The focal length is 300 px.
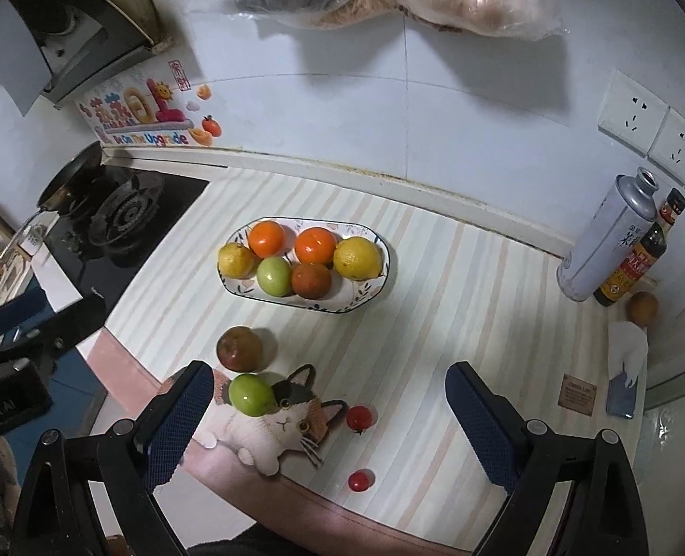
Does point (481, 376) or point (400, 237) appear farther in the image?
point (400, 237)

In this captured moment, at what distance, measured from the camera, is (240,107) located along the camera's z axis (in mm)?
492

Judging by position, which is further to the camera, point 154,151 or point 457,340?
point 154,151

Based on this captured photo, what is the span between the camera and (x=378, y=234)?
1.626 feet

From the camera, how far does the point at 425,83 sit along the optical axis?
1.070 ft

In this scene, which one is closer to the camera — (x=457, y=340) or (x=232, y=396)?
(x=232, y=396)

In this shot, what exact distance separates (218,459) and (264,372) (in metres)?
0.147

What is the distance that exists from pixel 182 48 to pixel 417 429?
0.752 meters

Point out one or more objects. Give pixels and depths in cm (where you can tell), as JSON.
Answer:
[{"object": "green fruit", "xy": [251, 395], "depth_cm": 33.3}, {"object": "tissue box", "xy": [625, 387]}, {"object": "sauce bottle", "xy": [635, 262]}, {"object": "metal can", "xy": [608, 238]}, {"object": "dark red apple", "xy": [240, 349], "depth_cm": 36.0}, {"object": "oval patterned plate", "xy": [379, 286], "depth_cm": 41.4}]

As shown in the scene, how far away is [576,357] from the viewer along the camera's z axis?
1.121 ft

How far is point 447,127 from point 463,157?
0.056 metres

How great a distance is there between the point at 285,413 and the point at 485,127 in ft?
1.552

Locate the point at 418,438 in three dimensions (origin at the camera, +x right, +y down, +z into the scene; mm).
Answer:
(97, 200, 327)

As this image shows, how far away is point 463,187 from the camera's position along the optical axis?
1.470 ft

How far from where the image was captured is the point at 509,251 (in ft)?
1.476

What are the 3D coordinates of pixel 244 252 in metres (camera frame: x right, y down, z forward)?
(-0.149, -0.040, 0.436)

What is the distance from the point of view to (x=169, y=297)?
0.479 meters

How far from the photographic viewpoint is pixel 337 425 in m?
0.347
